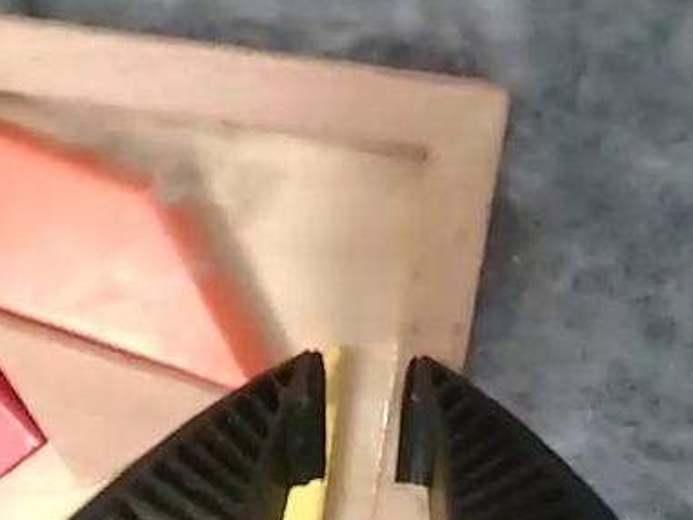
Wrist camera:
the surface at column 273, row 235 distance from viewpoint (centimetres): 13.0
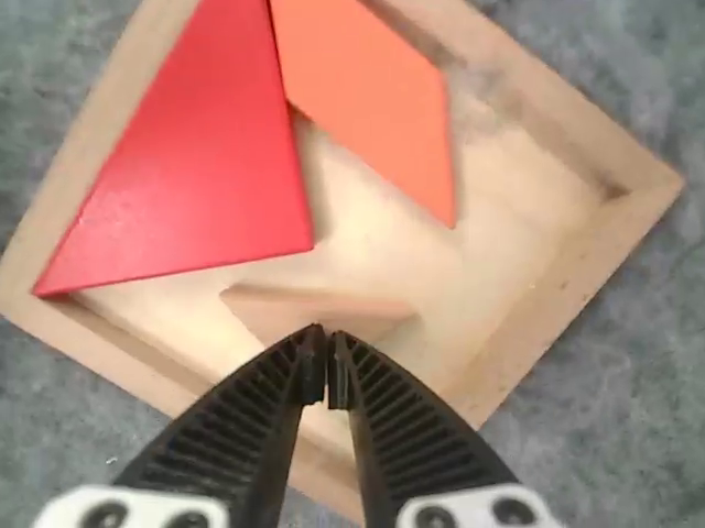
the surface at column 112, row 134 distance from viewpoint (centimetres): 11.6
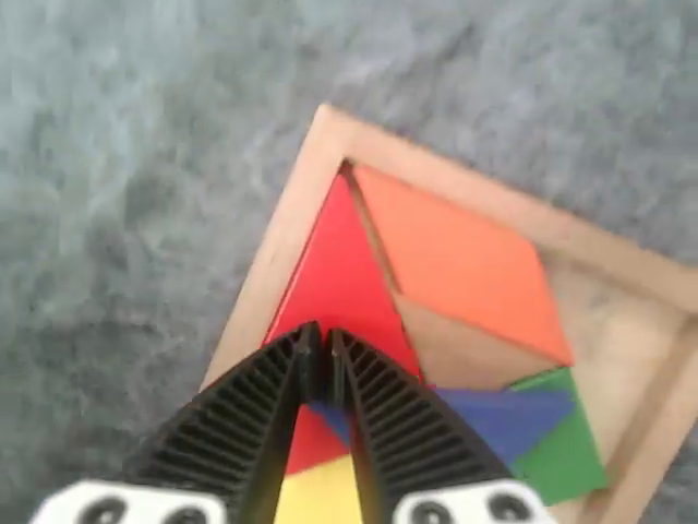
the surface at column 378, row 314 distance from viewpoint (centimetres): 12.8
